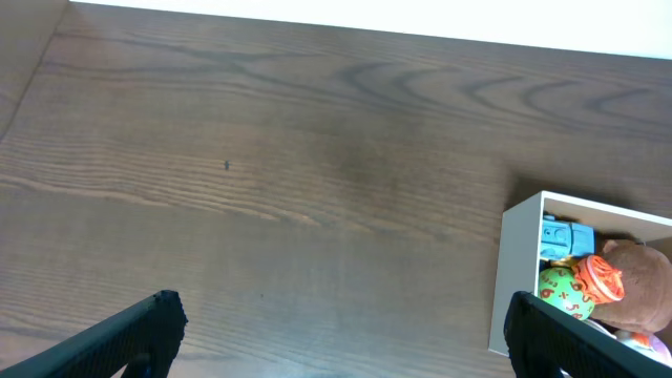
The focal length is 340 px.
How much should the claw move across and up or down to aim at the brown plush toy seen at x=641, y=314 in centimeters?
33.3 cm to the right, 21.4 cm down.
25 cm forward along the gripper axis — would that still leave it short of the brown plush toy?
No.
